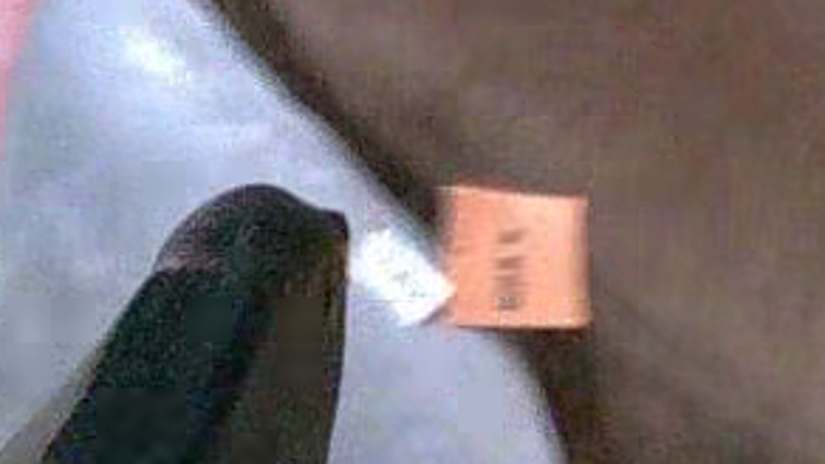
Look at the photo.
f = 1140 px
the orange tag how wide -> about 4.3 cm
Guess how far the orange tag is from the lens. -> about 34.4 cm
